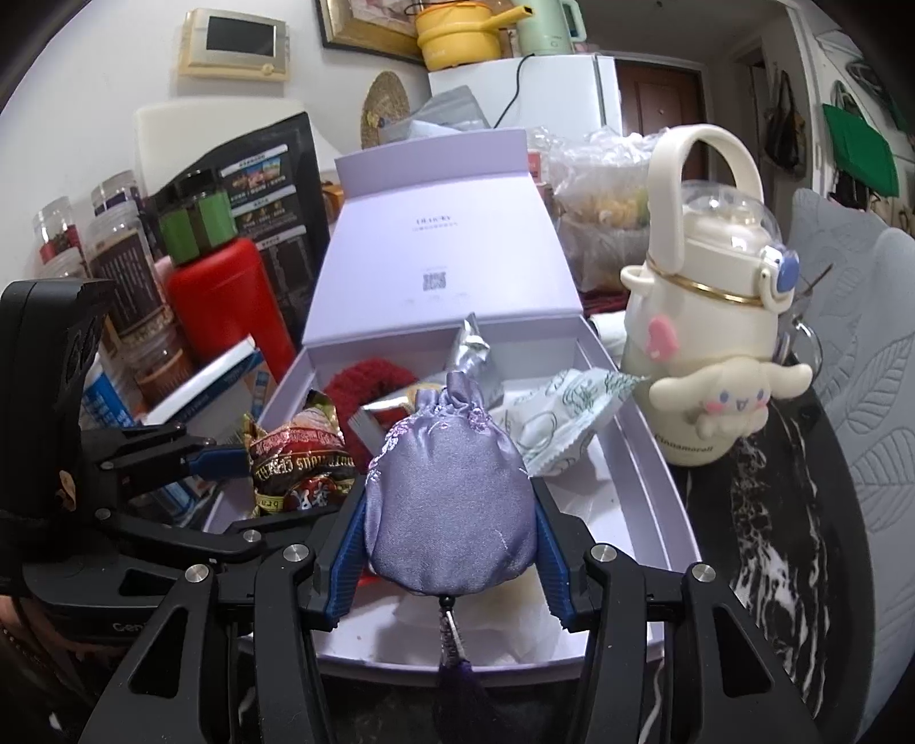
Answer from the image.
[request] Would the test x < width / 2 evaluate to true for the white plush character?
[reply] No
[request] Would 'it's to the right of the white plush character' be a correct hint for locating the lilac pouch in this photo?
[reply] No
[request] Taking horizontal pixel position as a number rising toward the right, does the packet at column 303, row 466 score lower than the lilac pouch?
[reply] Yes
